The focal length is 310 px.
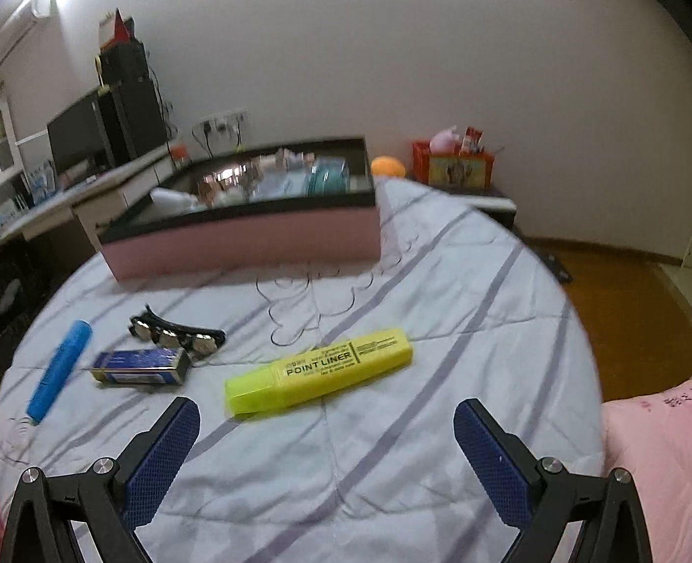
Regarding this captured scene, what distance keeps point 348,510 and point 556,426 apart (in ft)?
0.36

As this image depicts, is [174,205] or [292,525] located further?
[174,205]

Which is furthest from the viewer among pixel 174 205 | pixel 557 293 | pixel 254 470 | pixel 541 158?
pixel 541 158

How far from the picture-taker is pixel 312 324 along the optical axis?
19.0 centimetres

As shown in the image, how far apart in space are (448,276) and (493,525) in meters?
0.17

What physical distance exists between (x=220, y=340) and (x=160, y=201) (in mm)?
219

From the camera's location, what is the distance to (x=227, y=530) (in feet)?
0.29

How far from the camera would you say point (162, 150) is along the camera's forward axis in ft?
3.57

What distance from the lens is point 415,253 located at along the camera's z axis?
24.6 cm

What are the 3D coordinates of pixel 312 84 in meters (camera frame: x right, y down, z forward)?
(-0.126, -0.862, 1.119)

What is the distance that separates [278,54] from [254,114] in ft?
1.01

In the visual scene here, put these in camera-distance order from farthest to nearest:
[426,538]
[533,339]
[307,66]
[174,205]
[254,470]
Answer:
[307,66]
[174,205]
[533,339]
[254,470]
[426,538]

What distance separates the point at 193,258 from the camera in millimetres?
247

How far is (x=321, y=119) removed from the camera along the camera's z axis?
1.22 m

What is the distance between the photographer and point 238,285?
0.23 metres

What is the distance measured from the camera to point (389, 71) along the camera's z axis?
3.543ft

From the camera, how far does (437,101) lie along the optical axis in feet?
3.78

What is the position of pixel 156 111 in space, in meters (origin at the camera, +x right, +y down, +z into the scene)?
(-0.835, -0.814, 1.041)

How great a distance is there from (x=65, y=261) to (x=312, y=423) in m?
2.73

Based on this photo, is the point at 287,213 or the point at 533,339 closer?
the point at 533,339

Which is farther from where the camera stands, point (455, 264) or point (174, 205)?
point (174, 205)

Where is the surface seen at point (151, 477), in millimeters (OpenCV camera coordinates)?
(-54, 53, 59)

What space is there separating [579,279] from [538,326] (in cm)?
162.3
